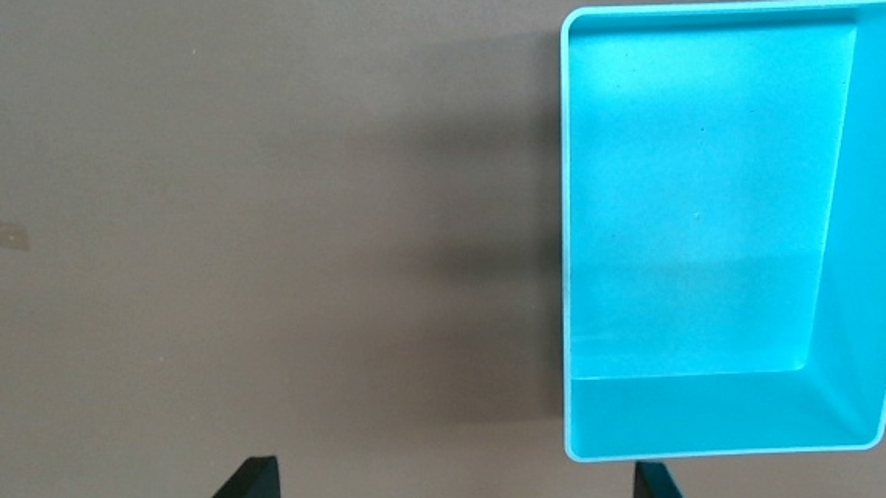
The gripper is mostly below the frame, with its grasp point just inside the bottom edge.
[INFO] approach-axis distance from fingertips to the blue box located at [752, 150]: 32 cm
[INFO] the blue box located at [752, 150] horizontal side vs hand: right
